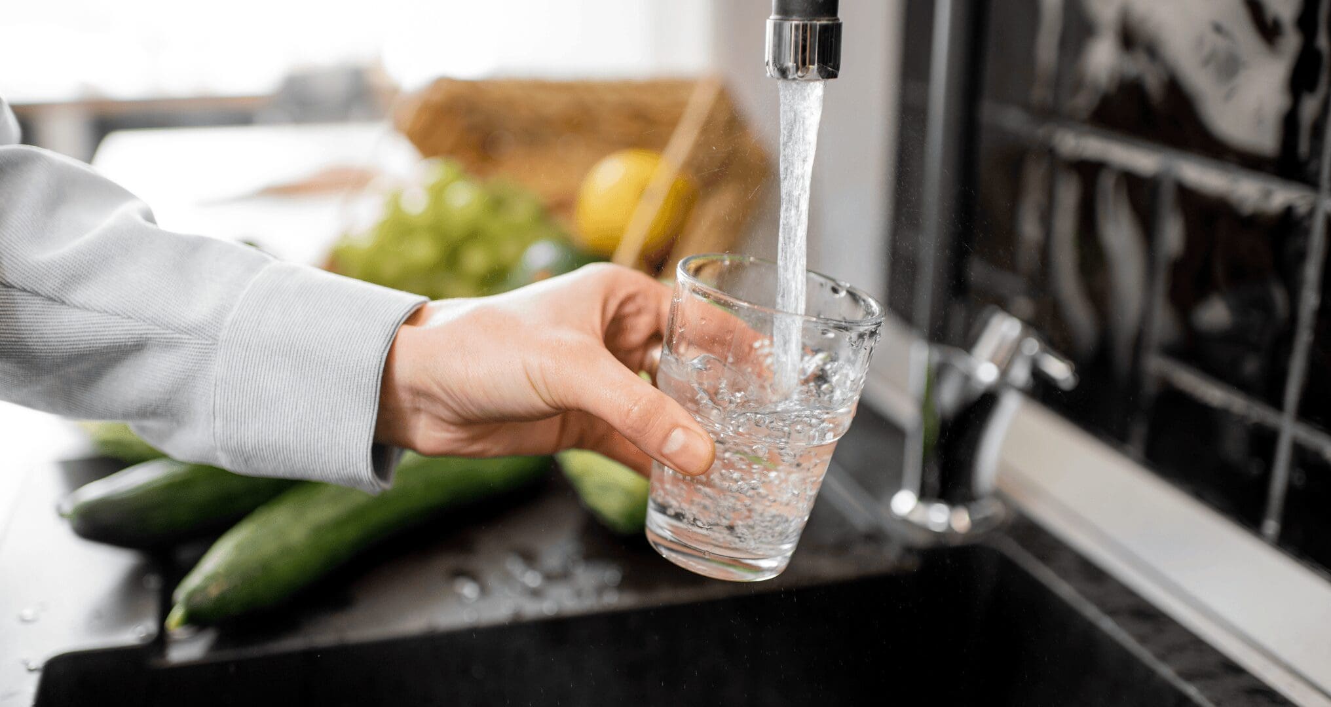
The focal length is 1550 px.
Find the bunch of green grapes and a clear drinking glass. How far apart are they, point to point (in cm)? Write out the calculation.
Bunch of green grapes: at (447, 234), depth: about 85.2 cm
Clear drinking glass: at (754, 412), depth: about 51.1 cm
Difference across the image: about 17.1 cm
Depth difference = 85.2 - 51.1 = 34.1 cm
Distance = sqrt(difference across the image^2 + depth difference^2) = sqrt(17.1^2 + 34.1^2) = 38.1 cm
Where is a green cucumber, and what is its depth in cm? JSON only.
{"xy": [329, 533], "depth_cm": 70.7}
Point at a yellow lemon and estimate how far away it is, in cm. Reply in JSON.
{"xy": [621, 200], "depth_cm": 87.3}
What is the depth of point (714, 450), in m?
0.511
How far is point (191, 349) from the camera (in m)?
0.559
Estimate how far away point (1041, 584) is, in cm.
70.4
